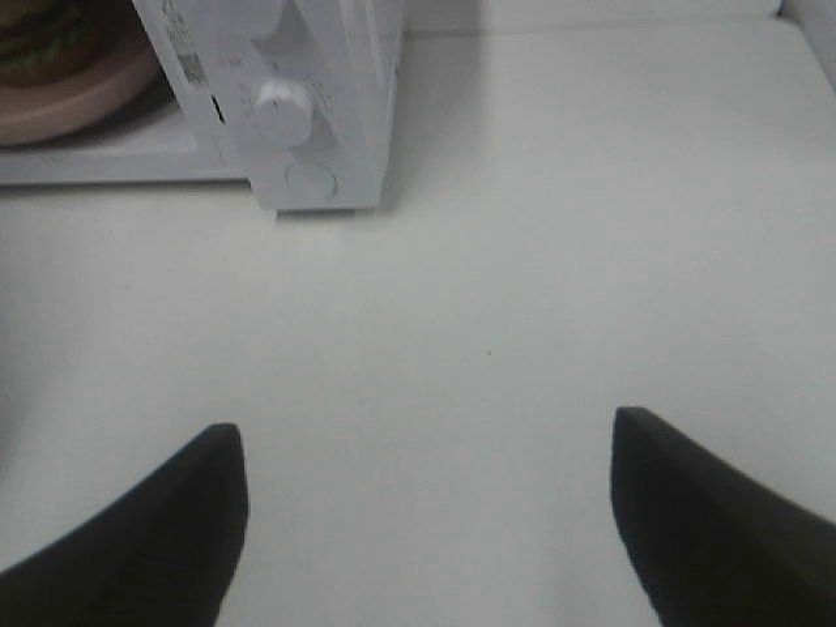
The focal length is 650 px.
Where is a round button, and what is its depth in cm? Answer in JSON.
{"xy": [282, 103], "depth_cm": 39.4}
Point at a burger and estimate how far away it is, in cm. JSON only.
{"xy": [50, 38], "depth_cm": 52.6}
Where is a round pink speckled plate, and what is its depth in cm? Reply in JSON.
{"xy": [35, 114], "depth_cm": 48.1}
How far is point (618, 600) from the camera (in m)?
0.326
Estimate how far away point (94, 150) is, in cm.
50.5
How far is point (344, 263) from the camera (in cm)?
47.4
